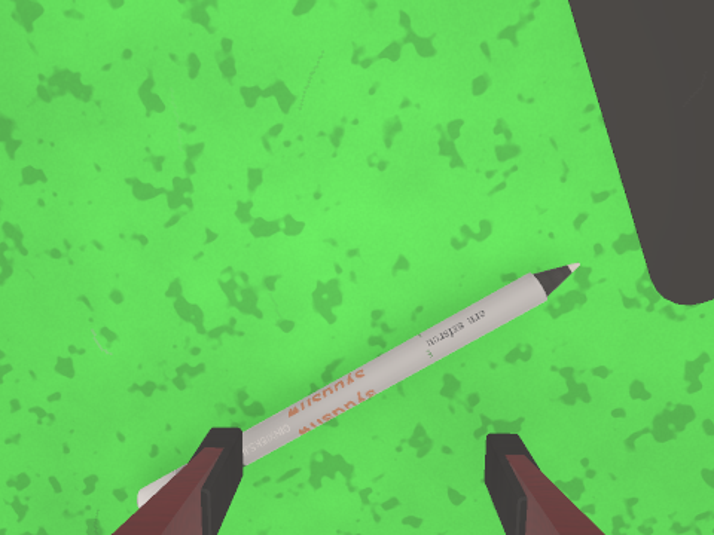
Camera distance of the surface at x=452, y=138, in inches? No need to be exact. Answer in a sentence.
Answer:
From the viewpoint of this photo, the surface at x=452, y=138 is 5 in away.
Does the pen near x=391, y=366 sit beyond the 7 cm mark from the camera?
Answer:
Yep
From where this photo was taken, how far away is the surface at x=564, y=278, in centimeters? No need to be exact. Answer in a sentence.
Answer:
The range from the camera to the surface at x=564, y=278 is 14 cm.
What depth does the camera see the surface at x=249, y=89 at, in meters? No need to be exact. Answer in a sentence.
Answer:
Looking through the camera, the surface at x=249, y=89 is about 0.14 m away.
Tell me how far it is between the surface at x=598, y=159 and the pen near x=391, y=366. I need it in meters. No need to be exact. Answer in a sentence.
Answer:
The real-world distance between the surface at x=598, y=159 and the pen near x=391, y=366 is approximately 0.08 m.
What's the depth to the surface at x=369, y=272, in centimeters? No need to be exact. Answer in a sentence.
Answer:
The surface at x=369, y=272 has a depth from the camera of 14 cm.
